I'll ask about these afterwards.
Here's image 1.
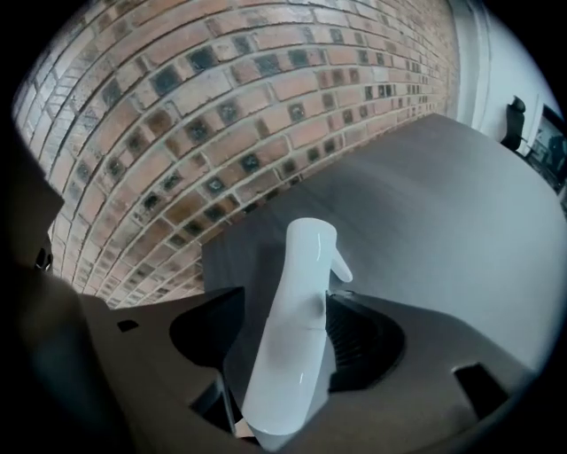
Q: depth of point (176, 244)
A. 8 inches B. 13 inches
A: B
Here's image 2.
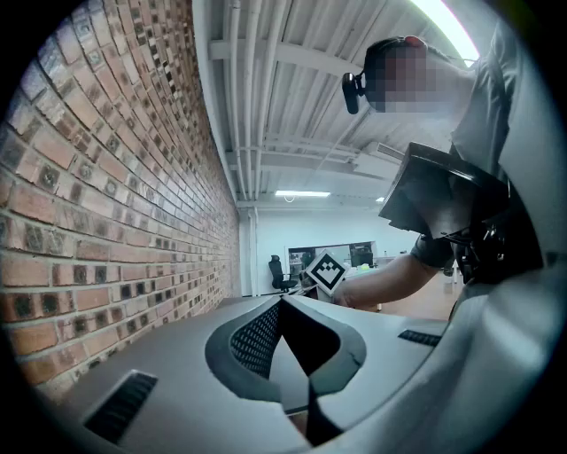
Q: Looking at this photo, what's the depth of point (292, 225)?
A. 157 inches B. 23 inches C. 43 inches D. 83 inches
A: A
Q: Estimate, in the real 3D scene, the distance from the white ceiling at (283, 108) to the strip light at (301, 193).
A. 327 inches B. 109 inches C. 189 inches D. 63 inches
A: D
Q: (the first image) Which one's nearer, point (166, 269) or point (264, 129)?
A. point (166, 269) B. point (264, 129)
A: B
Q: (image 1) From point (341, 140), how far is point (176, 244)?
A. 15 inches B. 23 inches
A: B
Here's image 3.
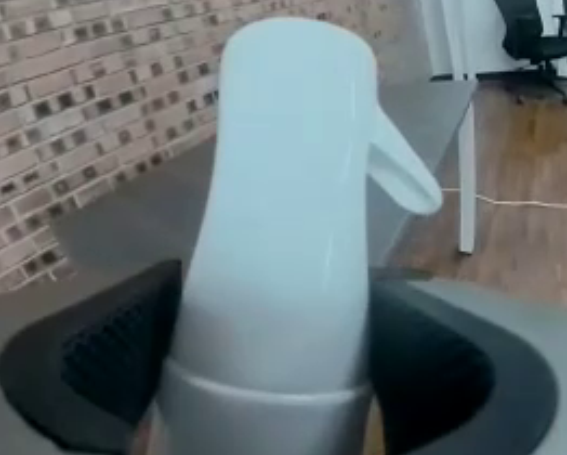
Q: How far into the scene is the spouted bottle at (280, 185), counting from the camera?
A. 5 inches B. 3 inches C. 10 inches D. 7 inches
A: B
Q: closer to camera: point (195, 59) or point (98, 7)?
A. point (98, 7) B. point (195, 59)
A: A
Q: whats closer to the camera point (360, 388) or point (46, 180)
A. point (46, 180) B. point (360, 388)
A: B
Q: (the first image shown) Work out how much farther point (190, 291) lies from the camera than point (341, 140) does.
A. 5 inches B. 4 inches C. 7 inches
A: A
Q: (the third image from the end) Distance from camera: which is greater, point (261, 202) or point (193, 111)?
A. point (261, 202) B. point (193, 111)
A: A
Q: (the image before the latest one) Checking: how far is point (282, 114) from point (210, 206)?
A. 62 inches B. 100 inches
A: A
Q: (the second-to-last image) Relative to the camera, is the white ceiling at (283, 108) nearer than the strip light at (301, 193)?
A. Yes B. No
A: A
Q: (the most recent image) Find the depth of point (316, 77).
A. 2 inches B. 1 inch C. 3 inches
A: C
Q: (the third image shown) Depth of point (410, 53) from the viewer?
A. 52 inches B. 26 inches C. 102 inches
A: C
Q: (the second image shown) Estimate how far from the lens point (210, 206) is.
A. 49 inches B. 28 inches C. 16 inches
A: A
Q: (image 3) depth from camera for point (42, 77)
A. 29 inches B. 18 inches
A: A
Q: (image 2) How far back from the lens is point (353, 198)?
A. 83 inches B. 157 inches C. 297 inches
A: B
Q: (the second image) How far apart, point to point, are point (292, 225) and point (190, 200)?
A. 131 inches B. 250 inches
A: A
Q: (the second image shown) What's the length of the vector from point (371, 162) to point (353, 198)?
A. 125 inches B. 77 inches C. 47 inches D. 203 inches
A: B
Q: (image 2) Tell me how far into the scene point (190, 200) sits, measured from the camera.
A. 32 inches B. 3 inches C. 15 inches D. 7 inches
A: A
